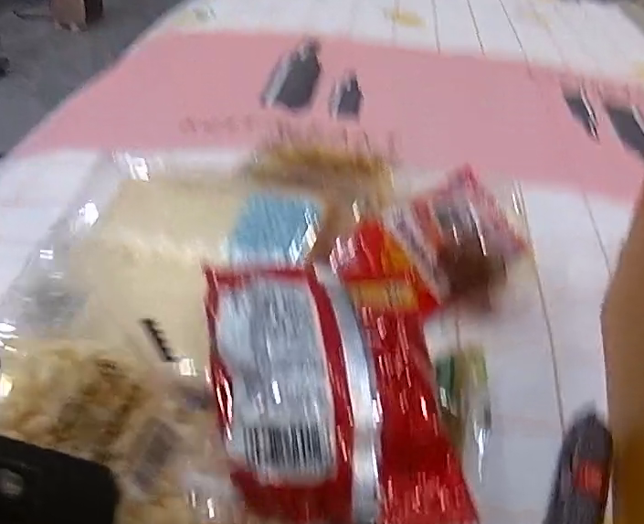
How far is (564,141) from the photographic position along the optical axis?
1.739 ft

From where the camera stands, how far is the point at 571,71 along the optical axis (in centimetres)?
67.5

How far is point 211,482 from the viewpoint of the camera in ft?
0.680

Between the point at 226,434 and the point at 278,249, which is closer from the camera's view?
the point at 226,434

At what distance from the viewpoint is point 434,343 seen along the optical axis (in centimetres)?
32.7

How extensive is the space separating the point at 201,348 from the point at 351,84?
384 millimetres

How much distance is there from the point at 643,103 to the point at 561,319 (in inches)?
15.55

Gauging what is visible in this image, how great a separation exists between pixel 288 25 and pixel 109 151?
333 millimetres

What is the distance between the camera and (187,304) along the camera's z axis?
0.284 m

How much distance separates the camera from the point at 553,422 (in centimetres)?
28.9

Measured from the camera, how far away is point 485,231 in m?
0.328

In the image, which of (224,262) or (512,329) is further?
(512,329)

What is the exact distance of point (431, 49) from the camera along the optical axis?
0.690 m

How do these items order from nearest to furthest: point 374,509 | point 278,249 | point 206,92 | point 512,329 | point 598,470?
point 374,509 → point 598,470 → point 278,249 → point 512,329 → point 206,92

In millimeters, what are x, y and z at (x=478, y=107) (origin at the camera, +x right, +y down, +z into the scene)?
(132, -135, 569)

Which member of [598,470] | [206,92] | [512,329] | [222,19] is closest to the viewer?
[598,470]

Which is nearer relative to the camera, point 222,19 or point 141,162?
point 141,162

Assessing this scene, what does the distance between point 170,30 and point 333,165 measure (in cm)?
41.7

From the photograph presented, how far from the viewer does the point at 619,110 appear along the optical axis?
0.605 metres

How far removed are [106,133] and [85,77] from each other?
4.441ft

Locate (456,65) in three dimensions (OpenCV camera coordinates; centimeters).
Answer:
(13.1, -19.8, 65.6)

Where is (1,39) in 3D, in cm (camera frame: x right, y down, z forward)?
(-106.0, -78.9, 205.8)

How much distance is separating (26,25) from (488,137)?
2152 mm
